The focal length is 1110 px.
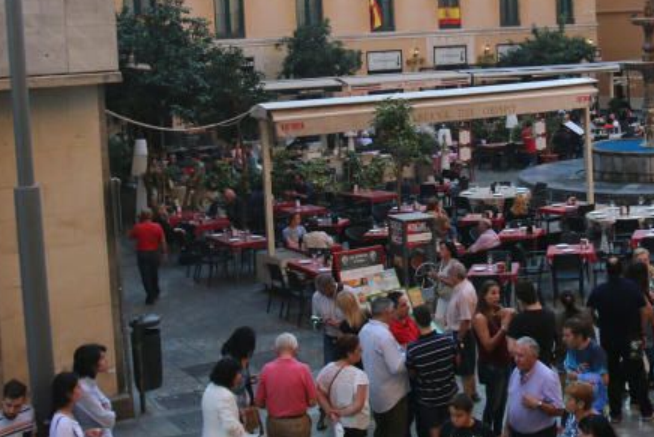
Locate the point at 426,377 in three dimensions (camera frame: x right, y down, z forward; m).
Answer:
(0.80, 1.26, 8.99)

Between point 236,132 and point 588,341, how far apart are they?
20657 millimetres

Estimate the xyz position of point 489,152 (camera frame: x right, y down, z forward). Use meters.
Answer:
(4.08, -1.64, 27.63)

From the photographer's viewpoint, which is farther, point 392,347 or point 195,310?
point 195,310

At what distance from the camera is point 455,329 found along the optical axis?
10481 millimetres

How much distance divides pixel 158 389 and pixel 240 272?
6.30 m

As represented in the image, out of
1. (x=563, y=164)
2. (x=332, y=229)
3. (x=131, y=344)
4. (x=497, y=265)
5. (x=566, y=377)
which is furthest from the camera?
(x=563, y=164)

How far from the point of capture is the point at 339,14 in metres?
38.8

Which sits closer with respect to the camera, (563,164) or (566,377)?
(566,377)

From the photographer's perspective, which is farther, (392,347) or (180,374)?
(180,374)

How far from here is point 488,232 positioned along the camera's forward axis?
15569 millimetres

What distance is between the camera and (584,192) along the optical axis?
22.1 metres

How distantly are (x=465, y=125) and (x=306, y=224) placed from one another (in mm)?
10300

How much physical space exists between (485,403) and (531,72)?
23.9 m

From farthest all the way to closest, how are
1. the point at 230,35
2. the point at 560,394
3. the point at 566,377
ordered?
the point at 230,35, the point at 566,377, the point at 560,394

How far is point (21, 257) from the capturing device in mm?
8391

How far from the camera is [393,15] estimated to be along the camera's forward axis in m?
40.0

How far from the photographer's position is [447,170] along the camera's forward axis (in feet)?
79.0

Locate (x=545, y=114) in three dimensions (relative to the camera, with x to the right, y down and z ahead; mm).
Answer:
(5729, -2700, 28712)

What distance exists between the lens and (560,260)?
14616mm

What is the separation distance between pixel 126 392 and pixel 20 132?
406 centimetres

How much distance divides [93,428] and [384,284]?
545cm

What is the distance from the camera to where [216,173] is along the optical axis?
21869 mm
